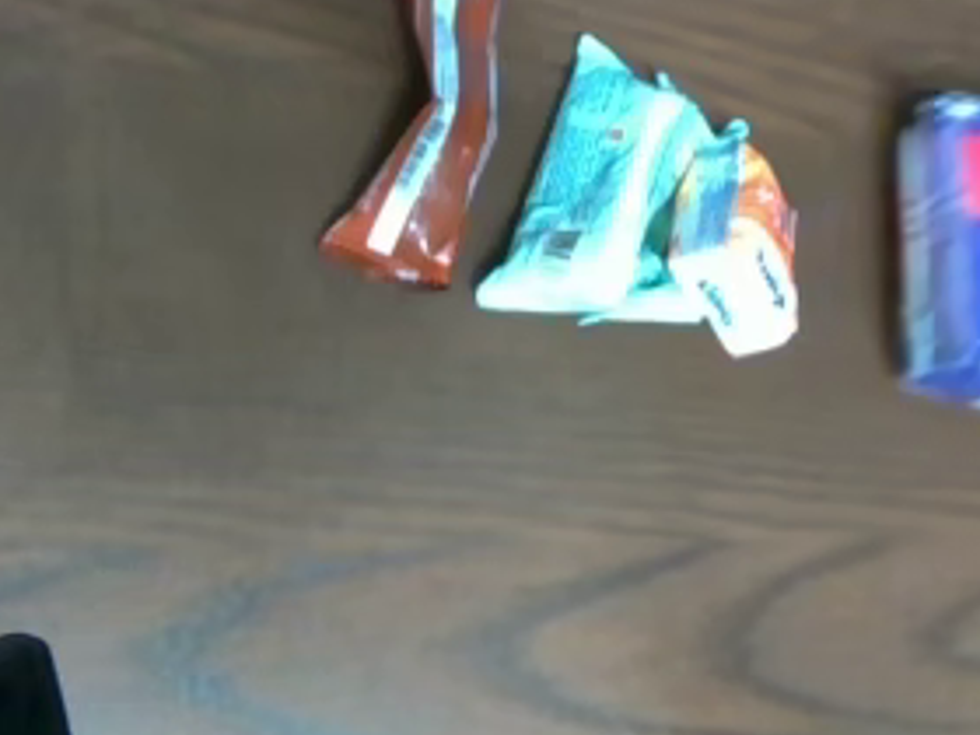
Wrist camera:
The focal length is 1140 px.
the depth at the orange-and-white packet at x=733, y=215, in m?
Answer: 0.432 m
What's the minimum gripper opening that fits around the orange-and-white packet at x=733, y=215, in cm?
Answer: 4.7 cm
